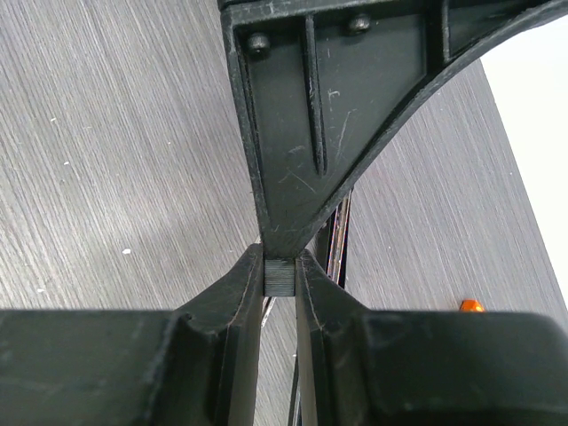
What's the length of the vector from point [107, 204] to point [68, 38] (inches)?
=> It's about 5.4 inches.
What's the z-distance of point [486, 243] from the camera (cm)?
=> Estimated at 44.4 centimetres.
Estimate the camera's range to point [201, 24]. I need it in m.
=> Depth: 0.321 metres.
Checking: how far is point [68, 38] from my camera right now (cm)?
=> It's roughly 27.4 centimetres from the lens.
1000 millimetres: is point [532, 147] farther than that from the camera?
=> nope
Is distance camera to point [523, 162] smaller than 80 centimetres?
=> yep
